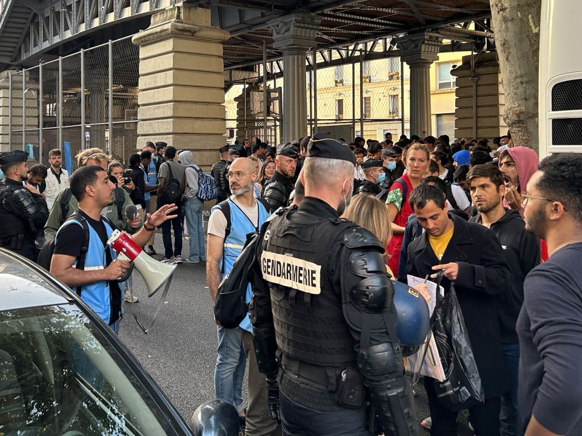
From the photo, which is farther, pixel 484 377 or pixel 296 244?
pixel 484 377

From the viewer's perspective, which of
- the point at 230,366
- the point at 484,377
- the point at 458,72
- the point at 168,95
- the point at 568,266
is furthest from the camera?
the point at 458,72

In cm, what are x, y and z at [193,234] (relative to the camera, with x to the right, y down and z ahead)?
(-158, 26, 1069)

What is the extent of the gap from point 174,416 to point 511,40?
17.0 feet

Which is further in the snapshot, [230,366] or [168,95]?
[168,95]

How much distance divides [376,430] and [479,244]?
1484mm

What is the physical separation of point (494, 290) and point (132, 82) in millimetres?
15535

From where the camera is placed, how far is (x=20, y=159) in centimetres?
621

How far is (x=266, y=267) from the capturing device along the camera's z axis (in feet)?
9.32

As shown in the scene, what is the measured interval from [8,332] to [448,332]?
225cm

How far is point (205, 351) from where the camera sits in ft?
20.2

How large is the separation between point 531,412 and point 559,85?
7.87 feet

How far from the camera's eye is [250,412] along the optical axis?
407cm

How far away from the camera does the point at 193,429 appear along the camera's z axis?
2230 millimetres

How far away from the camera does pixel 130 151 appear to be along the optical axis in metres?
17.0

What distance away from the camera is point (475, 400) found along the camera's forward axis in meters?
3.52

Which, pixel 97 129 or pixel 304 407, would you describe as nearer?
pixel 304 407

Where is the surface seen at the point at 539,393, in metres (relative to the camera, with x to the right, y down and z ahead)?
(0.78, 0.55, 2.08)

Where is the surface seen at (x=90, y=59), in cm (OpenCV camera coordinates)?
(-517, -411, 1706)

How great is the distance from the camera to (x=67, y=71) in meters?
18.3

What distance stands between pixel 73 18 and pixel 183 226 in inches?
420

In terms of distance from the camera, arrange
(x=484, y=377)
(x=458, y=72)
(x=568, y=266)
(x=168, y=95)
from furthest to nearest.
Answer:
(x=458, y=72) > (x=168, y=95) > (x=484, y=377) > (x=568, y=266)

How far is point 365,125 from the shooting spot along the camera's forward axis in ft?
114
